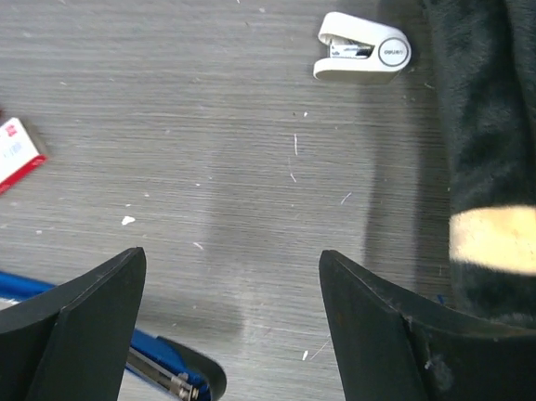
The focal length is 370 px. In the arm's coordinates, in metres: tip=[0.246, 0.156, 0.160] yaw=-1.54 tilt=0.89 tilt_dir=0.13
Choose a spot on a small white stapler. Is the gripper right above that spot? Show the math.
Small white stapler: pixel (368, 51)
Spot straight below the gripper: (257, 237)
Gap right in the picture ≈ 0.083 m
Gap up in the picture ≈ 0.136 m
Picture right, in the arm's axes = (cos(yaw), sin(yaw)) = (cos(-1.54), sin(-1.54)) = (0.031, -1.000)
Picture up, in the arm's axes = (-sin(yaw), cos(yaw)) = (1.000, 0.031)
Move = gap right × picture right + gap up × picture up = 0.083 × (0.031, -1.000) + 0.136 × (1.000, 0.031) = (0.139, -0.079) m
New position = tip + move = (0.246, 0.156) + (0.139, -0.079) = (0.385, 0.077) m
Distance to move = √(0.139² + (-0.079)²) = 0.160 m
Lined up (within 0.02 m)? 0.160 ≥ 0.02, so no
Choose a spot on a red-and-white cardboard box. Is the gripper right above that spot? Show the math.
Red-and-white cardboard box: pixel (11, 151)
Spot straight below the gripper: (257, 237)
Gap right in the picture ≈ -0.203 m
Gap up in the picture ≈ 0.072 m
Picture right, in the arm's axes = (cos(yaw), sin(yaw)) = (cos(-1.54), sin(-1.54)) = (0.031, -1.000)
Picture up, in the arm's axes = (-sin(yaw), cos(yaw)) = (1.000, 0.031)
Move = gap right × picture right + gap up × picture up = -0.203 × (0.031, -1.000) + 0.072 × (1.000, 0.031) = (0.066, 0.205) m
New position = tip + move = (0.246, 0.156) + (0.066, 0.205) = (0.312, 0.361) m
Distance to move = √(0.066² + 0.205²) = 0.215 m
Lined up (within 0.02 m)? 0.215 ≥ 0.02, so no
